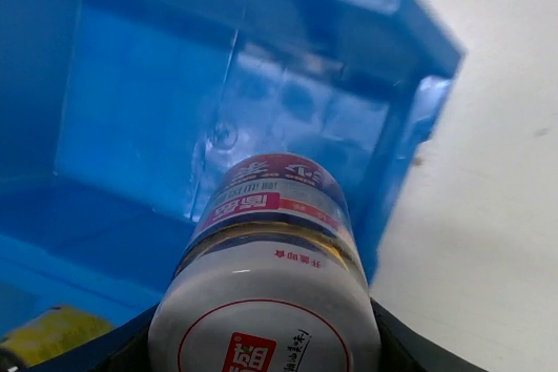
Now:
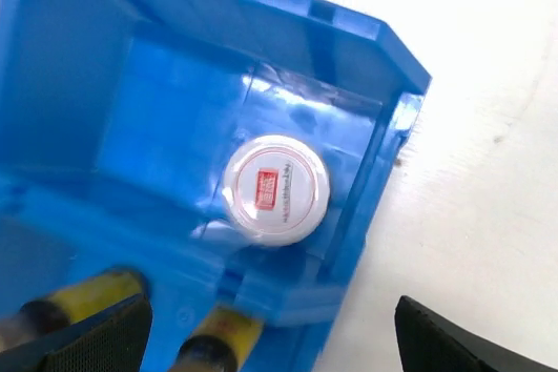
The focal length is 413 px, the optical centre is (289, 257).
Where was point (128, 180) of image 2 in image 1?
[94, 181]
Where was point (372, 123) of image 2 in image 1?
[385, 107]
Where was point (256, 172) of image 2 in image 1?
moved
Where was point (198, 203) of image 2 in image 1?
[178, 207]
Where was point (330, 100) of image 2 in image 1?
[331, 76]
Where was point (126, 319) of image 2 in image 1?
on the gripper
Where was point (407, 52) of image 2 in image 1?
[436, 27]
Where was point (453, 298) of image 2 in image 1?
[476, 313]
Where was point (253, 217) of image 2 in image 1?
moved
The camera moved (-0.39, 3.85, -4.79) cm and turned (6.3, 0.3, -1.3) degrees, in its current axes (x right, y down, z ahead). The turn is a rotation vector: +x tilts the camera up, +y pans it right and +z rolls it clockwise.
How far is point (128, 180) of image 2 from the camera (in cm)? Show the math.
Match in image 1: (94, 181)
Lens distortion: small
Without the rotation = (94, 181) rotated by (-6.3, -0.3, 1.3) degrees = (95, 223)
Parallax in y = 223 − 180 = 43 px
Pixels from centre = 223 − 257 = -34 px
Depth = (focal length × move down − pixels from centre × move ahead) ÷ parallax = (413 × 3.85 − (-34) × (-4.79)) ÷ 43 = (1590.05 − 162.86) ÷ 43 = 1427.19 ÷ 43 = 33.2 cm
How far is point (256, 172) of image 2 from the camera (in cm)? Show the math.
Match in image 1: it moved, so can't triangulate
Depth by eye ≈ 22.4 cm
